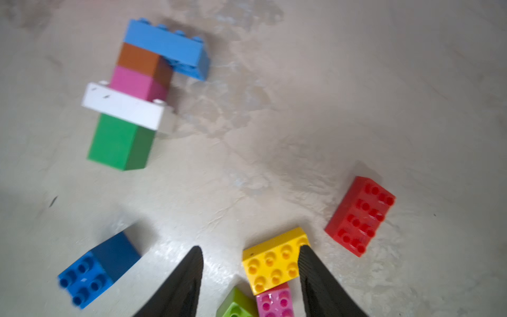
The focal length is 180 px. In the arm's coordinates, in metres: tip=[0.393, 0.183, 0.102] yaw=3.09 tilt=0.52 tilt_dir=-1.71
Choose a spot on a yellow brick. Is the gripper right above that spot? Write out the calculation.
Yellow brick: at (270, 263)
Going straight down, the gripper lands at: (247, 214)
Offset right in the image ~ 0.021 m
Offset up in the image ~ -0.036 m
Image right, in the arm's axes = (cos(yaw), sin(yaw)) = (cos(3.09), sin(3.09)) = (-0.999, 0.052)
Image up, in the arm's axes = (-sin(yaw), cos(yaw)) = (-0.052, -0.999)
Move = offset right * image right + offset up * image up = 0.021 * (-0.999, 0.052) + (-0.036) * (-0.052, -0.999) = (-0.019, 0.037) m
Goal = tip + move = (0.393, 0.183) + (-0.019, 0.037) = (0.374, 0.220) m
Length of the move = sqrt((-0.019)**2 + 0.037**2) = 0.042 m
Lined up (within 0.02 m)? 0.042 >= 0.02, so no
